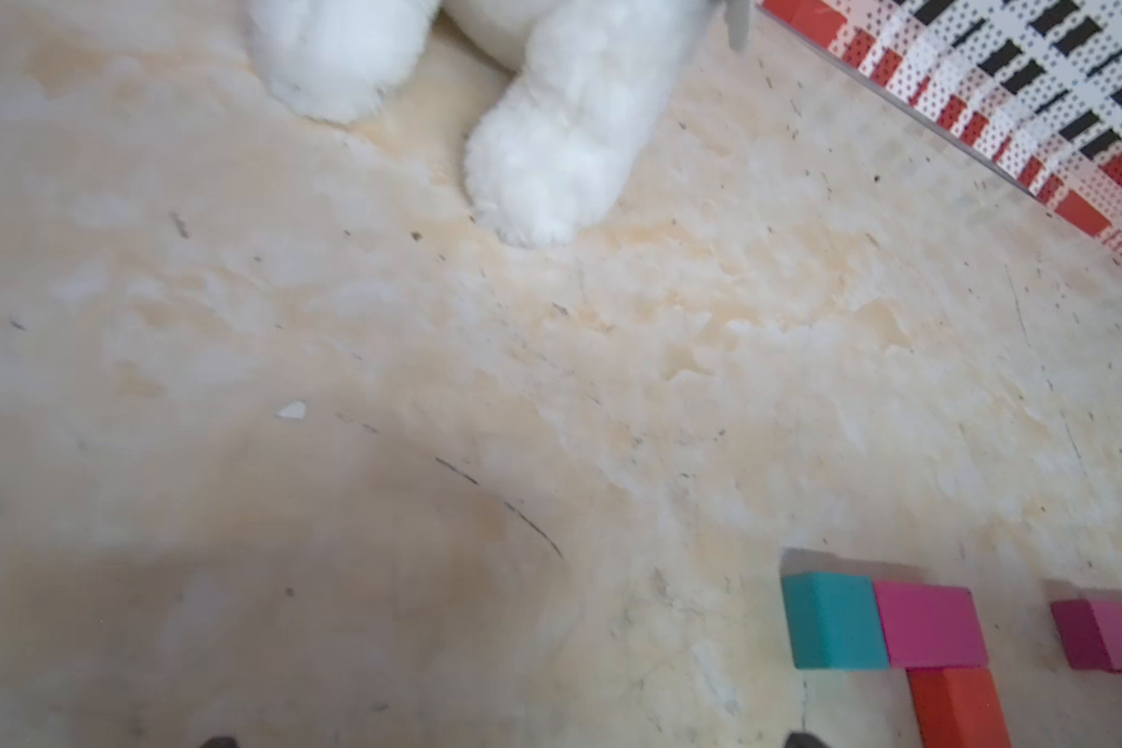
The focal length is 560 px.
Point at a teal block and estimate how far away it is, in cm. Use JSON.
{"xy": [831, 605], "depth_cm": 19.0}
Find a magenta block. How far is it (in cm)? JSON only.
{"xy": [924, 615], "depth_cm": 20.8}
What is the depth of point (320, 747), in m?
0.13
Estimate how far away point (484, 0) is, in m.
0.17
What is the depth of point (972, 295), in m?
0.35
